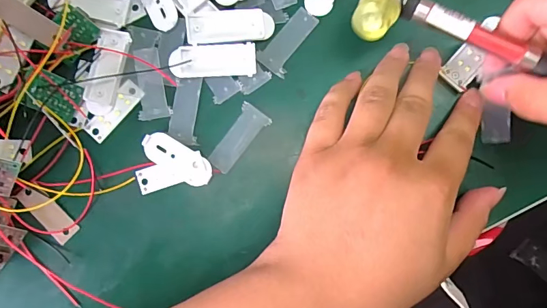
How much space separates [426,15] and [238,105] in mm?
129

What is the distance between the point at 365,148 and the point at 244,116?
0.290 feet

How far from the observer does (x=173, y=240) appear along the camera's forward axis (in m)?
0.274

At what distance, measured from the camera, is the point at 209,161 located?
0.277 m

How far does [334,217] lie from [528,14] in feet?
0.508

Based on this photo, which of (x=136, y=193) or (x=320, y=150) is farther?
(x=136, y=193)

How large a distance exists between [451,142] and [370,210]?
68mm

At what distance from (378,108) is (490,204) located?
0.094 meters

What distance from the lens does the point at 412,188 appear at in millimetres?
216

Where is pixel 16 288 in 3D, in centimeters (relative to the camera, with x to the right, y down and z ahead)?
(-16.8, 8.8, 27.2)

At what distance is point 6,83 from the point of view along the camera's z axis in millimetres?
255

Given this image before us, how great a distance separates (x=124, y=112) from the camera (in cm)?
28.4

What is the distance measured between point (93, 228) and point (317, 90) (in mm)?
176

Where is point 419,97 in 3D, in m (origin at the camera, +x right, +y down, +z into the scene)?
(0.089, -0.034, 0.252)

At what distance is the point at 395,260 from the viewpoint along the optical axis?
0.214 metres

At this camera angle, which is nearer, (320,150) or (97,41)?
(320,150)

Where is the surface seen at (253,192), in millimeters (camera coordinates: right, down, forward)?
(-13, 26, 279)

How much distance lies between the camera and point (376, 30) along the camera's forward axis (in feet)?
0.788

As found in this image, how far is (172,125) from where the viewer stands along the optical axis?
28.1cm

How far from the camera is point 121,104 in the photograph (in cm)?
28.4
